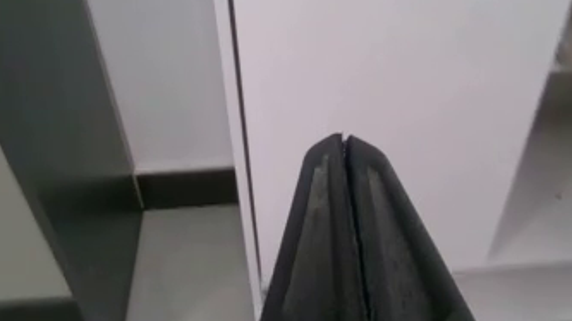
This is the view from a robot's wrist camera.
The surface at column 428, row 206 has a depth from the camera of 51 cm.
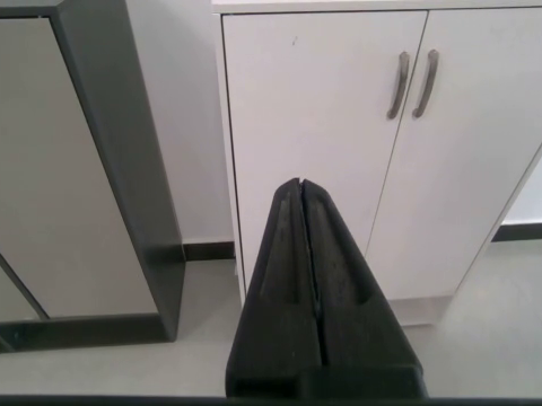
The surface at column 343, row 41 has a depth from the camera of 44 cm.
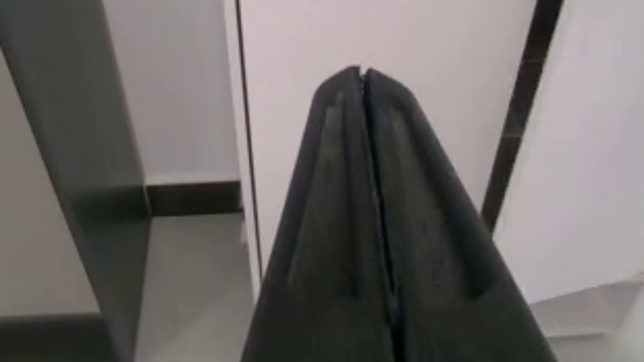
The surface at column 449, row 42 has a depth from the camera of 55 cm.
